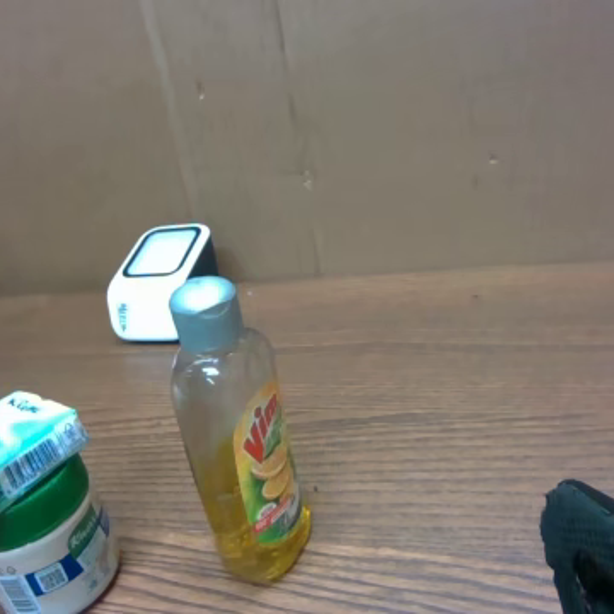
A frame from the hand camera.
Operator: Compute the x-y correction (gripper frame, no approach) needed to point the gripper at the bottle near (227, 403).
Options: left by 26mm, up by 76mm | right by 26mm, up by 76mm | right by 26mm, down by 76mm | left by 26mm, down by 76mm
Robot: left by 26mm, down by 76mm
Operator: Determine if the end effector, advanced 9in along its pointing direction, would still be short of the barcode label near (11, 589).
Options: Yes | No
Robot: No
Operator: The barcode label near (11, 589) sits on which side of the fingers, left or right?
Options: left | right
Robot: left
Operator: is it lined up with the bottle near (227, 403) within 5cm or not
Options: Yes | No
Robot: No
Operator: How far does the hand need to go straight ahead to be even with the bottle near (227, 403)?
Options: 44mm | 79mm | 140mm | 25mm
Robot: 140mm
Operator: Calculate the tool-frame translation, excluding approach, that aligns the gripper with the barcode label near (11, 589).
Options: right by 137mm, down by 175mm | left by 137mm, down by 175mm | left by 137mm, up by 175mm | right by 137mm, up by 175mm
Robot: left by 137mm, down by 175mm
